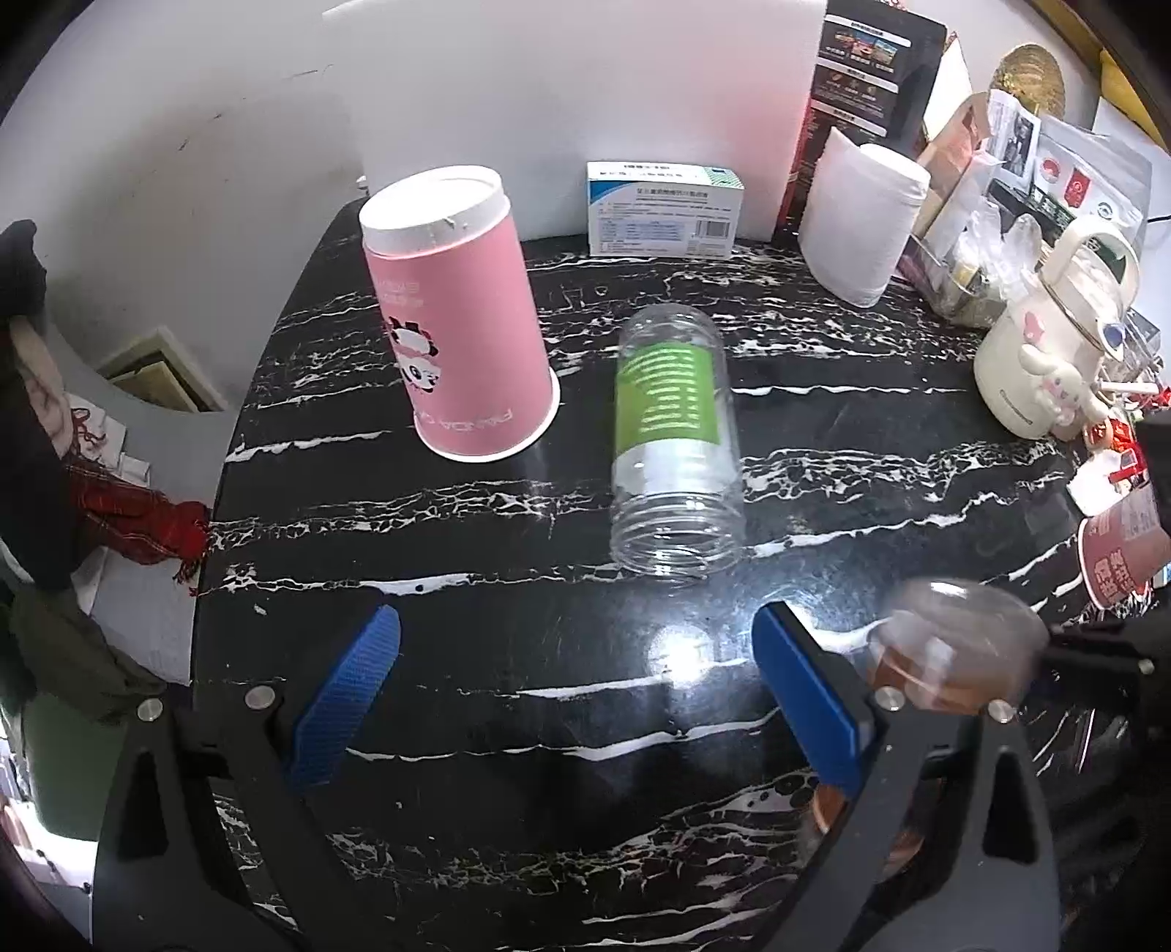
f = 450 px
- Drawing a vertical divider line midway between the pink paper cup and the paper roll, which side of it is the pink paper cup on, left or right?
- Left
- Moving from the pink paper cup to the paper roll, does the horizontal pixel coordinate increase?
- Yes
